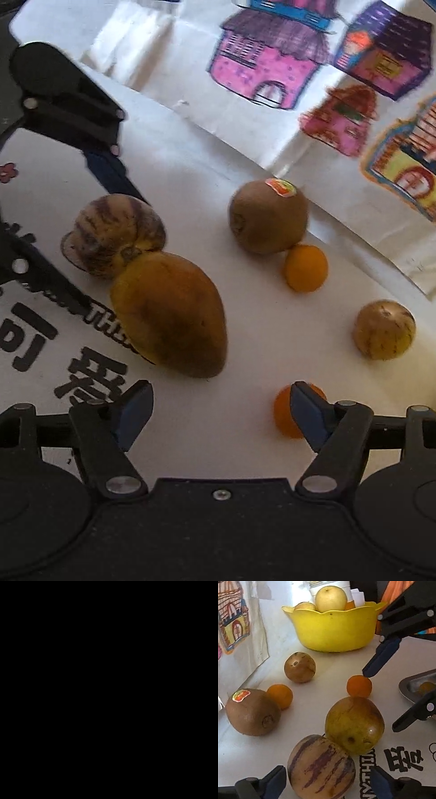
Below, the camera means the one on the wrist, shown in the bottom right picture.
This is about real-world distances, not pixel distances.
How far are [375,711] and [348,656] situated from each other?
0.24 m

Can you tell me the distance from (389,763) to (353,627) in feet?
0.87

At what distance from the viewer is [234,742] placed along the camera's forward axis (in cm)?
20.2

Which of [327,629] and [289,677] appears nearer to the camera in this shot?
[289,677]

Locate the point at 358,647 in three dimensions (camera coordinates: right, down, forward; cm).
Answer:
(6.4, -8.7, 40.8)

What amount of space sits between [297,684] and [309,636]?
0.13 m

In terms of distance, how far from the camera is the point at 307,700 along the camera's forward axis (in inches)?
10.58

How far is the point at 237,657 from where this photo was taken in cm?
24.7

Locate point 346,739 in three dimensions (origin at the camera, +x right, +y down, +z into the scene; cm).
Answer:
(1.5, 3.7, 15.1)

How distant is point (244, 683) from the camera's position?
0.895 feet

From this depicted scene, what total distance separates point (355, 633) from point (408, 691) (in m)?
0.17

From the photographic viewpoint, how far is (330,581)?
34.7 cm

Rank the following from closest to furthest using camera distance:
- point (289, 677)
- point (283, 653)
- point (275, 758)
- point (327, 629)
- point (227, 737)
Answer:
point (275, 758), point (227, 737), point (289, 677), point (327, 629), point (283, 653)

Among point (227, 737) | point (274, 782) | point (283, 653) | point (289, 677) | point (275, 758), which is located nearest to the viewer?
point (274, 782)

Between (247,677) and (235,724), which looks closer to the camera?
(235,724)

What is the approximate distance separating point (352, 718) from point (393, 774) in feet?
0.20

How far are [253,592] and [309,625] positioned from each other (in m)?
0.12

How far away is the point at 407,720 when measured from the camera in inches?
6.94

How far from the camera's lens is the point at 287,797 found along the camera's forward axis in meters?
0.14

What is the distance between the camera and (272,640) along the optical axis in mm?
380

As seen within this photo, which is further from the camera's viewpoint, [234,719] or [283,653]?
[283,653]

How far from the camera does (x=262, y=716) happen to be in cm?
19.5

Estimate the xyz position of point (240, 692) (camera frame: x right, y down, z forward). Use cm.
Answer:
(-9.1, 0.1, 20.2)
